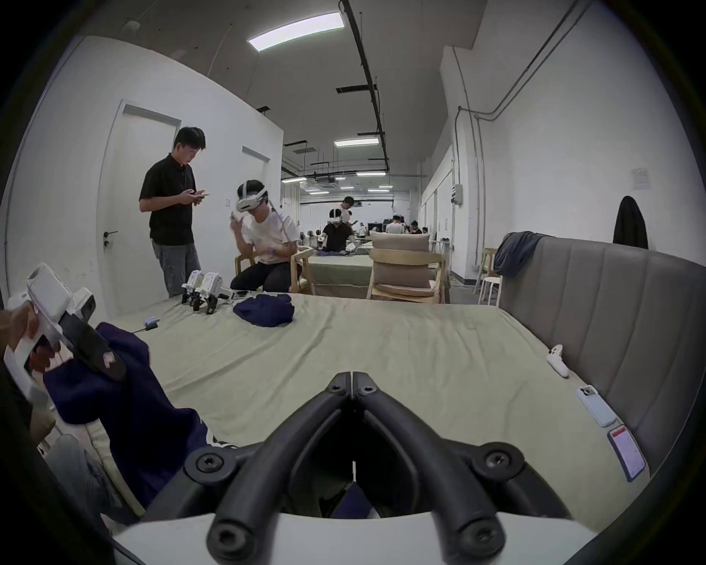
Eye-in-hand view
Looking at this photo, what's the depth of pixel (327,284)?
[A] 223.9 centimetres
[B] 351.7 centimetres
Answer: A
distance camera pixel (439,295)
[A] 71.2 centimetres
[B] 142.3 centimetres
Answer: B
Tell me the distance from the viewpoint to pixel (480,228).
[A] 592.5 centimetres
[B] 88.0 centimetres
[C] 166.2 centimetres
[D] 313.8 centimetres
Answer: D
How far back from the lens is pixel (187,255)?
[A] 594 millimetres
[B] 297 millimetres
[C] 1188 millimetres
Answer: C
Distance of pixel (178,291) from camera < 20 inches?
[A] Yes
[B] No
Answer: B
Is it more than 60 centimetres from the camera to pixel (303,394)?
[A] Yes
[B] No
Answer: B
